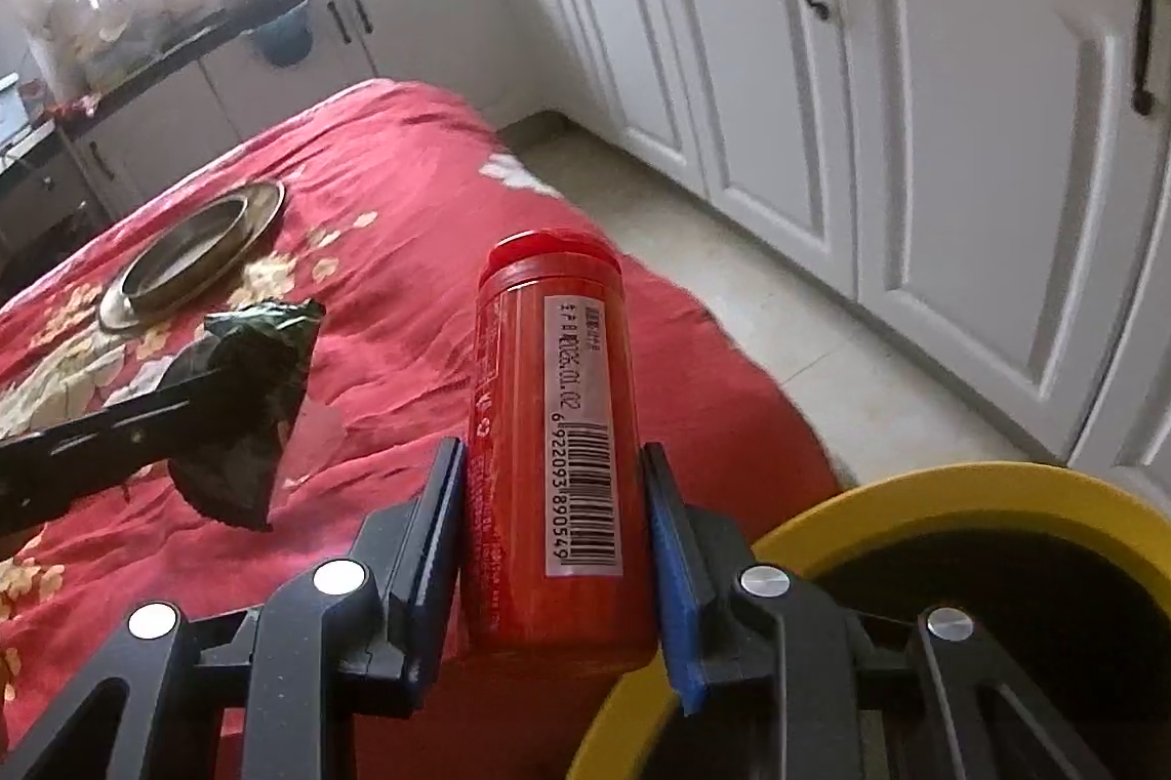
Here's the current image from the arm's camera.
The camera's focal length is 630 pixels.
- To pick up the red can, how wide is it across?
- 0.030 m
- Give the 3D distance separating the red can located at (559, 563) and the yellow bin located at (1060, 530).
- 0.219 m
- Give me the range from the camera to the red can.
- 0.091 m
